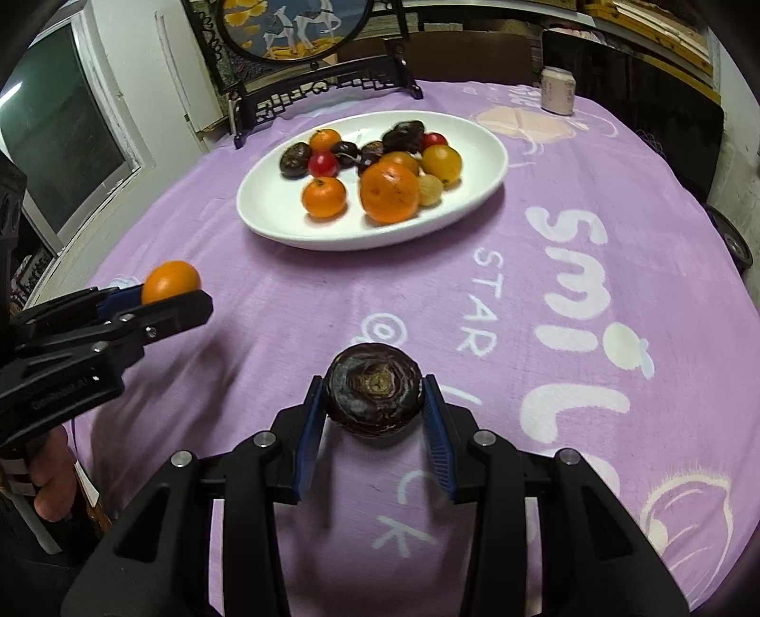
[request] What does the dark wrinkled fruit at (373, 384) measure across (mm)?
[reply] The dark wrinkled fruit at (373, 384): about 38 mm.
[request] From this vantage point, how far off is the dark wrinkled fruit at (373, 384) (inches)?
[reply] Somewhere near 4.2 in.
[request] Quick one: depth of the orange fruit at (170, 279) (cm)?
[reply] The orange fruit at (170, 279) sits about 11.9 cm away.
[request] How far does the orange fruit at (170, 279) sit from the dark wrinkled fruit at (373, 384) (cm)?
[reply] Estimated: 11.1 cm.
